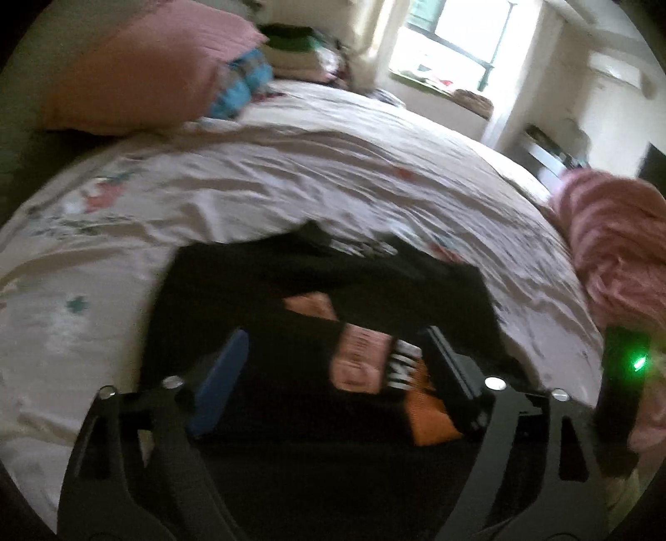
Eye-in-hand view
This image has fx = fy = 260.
Order point (294, 196) and point (155, 248) by distance to the camera: which is closest? point (155, 248)
Give me the depth of point (440, 472). Measure in cm. 14.3
Report the point-to-point distance between point (155, 248) and point (496, 135). Measure in cm. 305.8
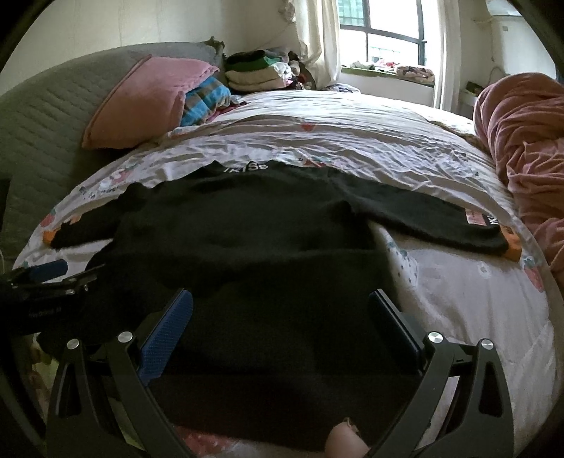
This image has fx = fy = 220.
Order point (341, 243) and point (394, 261) by distance to the camera: which is closest? point (394, 261)
Give me the depth of point (415, 264). Measure in cm. 22.2
Report the point-to-point distance between point (364, 228) and point (128, 232). Measure in cm. 36.8
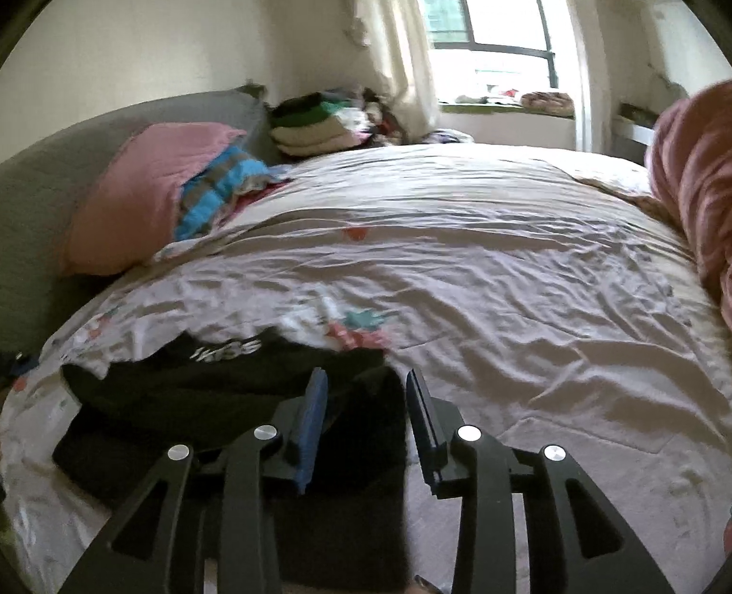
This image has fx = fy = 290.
Order point (424, 401) and point (473, 104) by distance to the camera: which is closest? point (424, 401)
Give me the depth of point (153, 124). Measure in cm. 73.9
Report the point-to-point distance between point (305, 218) and point (477, 313). Measure in cm. 41.6
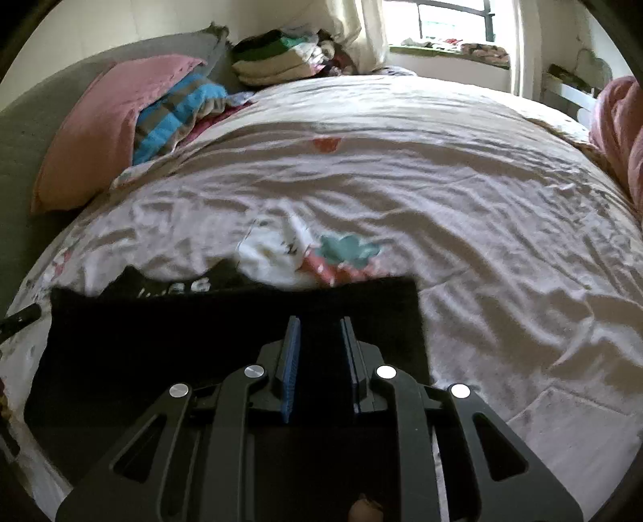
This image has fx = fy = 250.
Order point (194, 139) and point (319, 159) by distance to the camera: which is closest? point (319, 159)
Give me the depth of point (116, 223). Measure in cm. 33.2
Report the point-to-point distance between point (452, 307) and point (116, 223). Measure in cm. 51.0
